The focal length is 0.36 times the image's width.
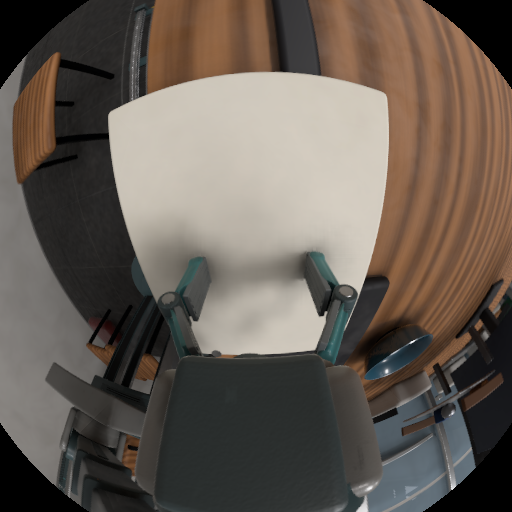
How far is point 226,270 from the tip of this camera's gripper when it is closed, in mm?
25

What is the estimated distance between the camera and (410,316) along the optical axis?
238 mm

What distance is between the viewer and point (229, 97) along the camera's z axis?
0.08 m

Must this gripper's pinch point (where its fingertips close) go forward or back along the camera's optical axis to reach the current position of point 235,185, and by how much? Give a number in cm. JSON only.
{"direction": "back", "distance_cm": 2.5}

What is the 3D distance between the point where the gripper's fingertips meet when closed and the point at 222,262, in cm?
2.8

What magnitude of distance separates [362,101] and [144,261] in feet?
0.69

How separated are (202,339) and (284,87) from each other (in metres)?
0.25

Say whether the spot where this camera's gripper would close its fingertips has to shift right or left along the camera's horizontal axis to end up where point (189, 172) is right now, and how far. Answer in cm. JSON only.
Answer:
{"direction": "left", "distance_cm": 4.4}

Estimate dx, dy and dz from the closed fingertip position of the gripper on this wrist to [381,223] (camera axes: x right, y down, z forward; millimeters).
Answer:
(123, -45, 14)

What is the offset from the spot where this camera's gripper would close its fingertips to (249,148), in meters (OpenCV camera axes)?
(-0.005, -0.078, -0.037)

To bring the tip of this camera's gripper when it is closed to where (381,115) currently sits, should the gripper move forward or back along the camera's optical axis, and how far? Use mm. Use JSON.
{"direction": "back", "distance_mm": 55}

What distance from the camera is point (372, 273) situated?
0.18 metres

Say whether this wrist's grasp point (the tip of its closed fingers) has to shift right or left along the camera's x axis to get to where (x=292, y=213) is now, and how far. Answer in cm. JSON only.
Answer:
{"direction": "right", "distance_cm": 2.4}

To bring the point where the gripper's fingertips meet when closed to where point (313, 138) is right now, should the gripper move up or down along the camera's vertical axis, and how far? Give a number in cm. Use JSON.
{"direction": "up", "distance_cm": 8.6}

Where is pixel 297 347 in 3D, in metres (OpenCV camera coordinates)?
(0.051, 0.113, 0.204)

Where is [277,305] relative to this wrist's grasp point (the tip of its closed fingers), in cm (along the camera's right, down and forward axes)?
(1.9, 3.3, 2.9)

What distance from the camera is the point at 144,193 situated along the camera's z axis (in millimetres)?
111

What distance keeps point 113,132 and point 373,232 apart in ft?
0.71

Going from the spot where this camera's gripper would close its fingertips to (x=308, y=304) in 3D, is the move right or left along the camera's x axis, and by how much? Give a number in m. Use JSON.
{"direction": "right", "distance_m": 0.049}

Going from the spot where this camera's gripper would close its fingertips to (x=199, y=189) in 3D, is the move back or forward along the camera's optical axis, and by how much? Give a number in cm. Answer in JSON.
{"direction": "back", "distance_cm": 2.4}
